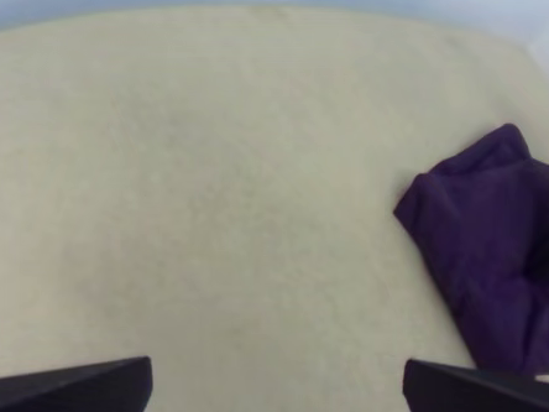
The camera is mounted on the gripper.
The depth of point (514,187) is 36 cm.
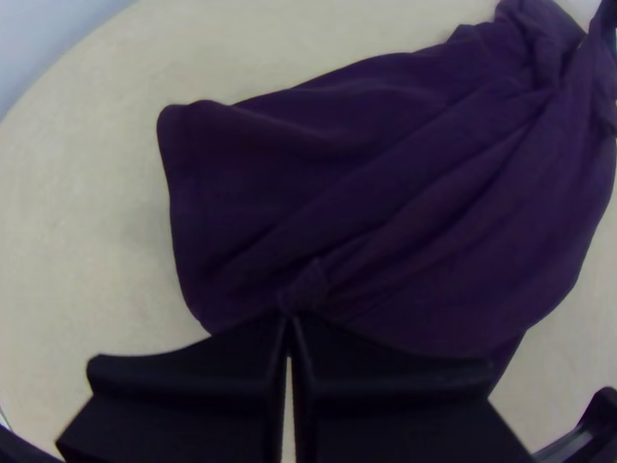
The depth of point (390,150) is 16 cm.
